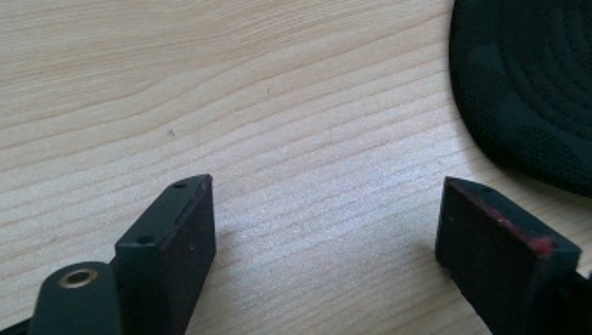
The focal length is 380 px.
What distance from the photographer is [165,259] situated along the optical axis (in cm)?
7.6

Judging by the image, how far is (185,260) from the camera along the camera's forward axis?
0.285 feet

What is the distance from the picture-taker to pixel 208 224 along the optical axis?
0.110m

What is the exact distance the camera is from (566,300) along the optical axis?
0.254 ft

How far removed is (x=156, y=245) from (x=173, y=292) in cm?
1.4

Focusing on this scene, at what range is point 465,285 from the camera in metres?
0.114

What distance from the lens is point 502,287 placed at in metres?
0.088

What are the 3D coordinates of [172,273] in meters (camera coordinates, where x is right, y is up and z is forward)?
(-0.026, -0.022, 0.079)

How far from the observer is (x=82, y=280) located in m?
0.071

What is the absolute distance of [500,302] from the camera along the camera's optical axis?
9.1cm

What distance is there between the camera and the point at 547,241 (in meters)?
0.079

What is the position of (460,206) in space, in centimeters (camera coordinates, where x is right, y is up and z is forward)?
(4.9, -1.2, 11.4)

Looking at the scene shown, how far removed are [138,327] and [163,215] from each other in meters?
0.024

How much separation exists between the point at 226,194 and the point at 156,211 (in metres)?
0.073

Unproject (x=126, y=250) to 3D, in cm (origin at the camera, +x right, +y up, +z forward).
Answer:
(-3.3, -1.6, 7.3)
